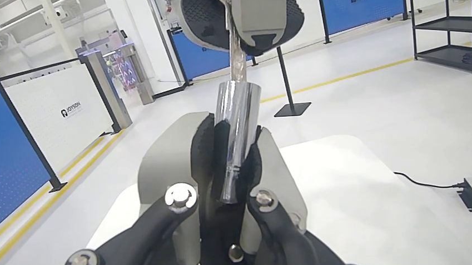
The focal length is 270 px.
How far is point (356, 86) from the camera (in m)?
2.562
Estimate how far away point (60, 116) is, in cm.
294.0
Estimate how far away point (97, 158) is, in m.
3.195
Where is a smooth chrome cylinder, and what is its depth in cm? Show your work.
Position in the image: (239, 98)
Edge pixels: (226, 203), (240, 81)
Size in pixels = √((240 - 226)² + (203 - 81)²) = 123 px
Actual size ≈ 5.1 cm
Distance = focal length · actual size / size in pixels = 270 · 5.1 / 123 = 11.2 cm
